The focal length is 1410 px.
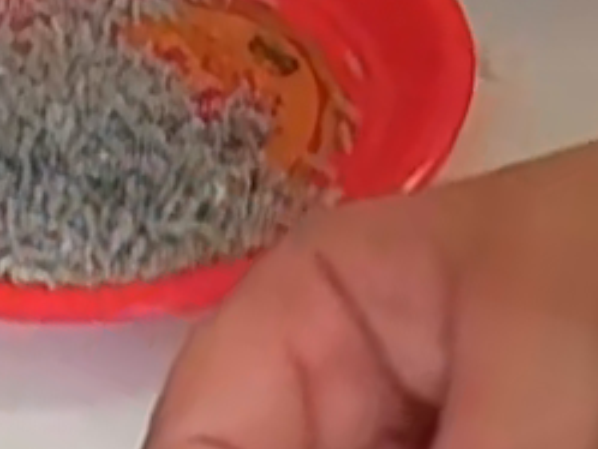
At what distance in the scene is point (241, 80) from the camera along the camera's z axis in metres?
0.492

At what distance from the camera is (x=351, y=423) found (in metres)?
0.219

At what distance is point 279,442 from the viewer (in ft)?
0.687

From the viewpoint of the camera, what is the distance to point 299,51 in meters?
0.509

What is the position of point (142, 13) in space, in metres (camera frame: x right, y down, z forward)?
(-0.058, -0.078, 0.523)

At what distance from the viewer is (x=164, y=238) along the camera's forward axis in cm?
41.7

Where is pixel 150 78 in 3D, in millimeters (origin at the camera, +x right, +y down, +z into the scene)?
(-52, -51, 491)

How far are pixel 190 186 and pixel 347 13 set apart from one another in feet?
0.362

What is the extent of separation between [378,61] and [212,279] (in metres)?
0.127

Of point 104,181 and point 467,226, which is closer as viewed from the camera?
point 467,226

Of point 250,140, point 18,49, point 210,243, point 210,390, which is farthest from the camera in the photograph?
point 18,49

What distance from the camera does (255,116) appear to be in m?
0.475

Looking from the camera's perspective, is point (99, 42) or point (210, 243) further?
point (99, 42)

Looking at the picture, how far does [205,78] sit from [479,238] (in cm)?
29.4

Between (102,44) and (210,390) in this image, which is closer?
(210,390)

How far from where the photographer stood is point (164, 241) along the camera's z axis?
41.6 centimetres

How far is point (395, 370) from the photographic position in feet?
0.720

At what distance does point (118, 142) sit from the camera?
1.481 ft

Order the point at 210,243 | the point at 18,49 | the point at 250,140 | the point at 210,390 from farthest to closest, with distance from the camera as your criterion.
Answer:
the point at 18,49
the point at 250,140
the point at 210,243
the point at 210,390

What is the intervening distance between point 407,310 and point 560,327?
24 millimetres

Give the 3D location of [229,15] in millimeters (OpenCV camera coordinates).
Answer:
(-26, -78, 528)

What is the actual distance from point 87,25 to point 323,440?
1.065ft

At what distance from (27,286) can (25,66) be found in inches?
5.11
